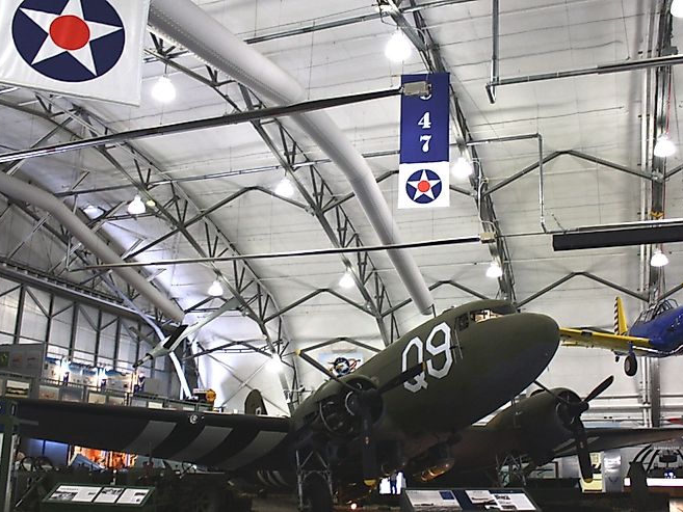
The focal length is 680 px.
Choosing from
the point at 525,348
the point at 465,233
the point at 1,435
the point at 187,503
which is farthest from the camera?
the point at 465,233

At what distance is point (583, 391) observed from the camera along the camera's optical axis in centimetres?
3068

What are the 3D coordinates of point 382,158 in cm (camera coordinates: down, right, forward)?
(-360, 150, 2515)

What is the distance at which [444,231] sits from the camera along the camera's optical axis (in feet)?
91.5

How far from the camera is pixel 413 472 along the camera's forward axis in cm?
1267

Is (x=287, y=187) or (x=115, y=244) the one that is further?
(x=115, y=244)

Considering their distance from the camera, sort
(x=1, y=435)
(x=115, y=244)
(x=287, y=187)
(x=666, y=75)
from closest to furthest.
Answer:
1. (x=1, y=435)
2. (x=666, y=75)
3. (x=287, y=187)
4. (x=115, y=244)

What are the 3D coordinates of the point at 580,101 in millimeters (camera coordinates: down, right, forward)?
(-4880, 7534, 21465)

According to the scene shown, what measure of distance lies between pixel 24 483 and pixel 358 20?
13.3 metres

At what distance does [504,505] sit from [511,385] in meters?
3.95

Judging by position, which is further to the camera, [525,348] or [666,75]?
[666,75]

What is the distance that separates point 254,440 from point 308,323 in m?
21.5

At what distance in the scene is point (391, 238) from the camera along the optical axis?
22.4 metres

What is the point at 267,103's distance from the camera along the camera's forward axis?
2159cm

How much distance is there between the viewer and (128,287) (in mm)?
34050

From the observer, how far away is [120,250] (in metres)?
33.1

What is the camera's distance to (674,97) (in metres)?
20.8

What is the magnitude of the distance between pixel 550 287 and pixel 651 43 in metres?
12.6

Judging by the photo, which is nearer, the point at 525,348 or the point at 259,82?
the point at 525,348

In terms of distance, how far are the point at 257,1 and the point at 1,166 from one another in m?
13.0

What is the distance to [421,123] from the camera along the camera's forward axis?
1422 centimetres

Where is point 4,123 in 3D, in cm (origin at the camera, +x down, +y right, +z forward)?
(-476, -1205, 2448)

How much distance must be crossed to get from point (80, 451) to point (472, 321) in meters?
21.6
